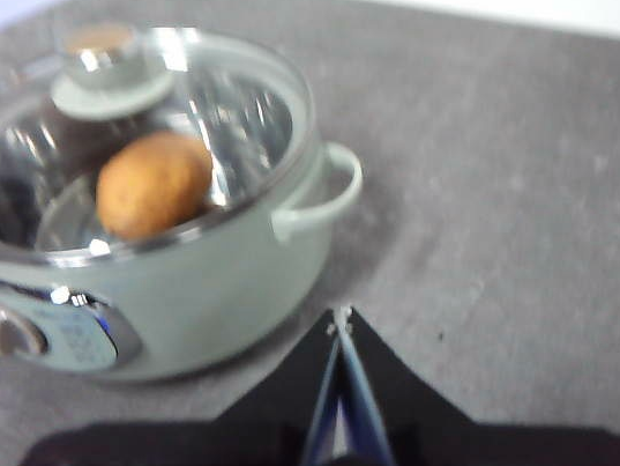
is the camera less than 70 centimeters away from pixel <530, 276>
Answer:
yep
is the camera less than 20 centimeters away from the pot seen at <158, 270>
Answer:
nope
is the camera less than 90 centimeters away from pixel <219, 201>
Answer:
yep
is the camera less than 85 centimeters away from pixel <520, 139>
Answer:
yep
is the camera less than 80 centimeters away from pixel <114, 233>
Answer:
yep
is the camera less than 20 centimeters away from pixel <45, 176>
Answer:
nope
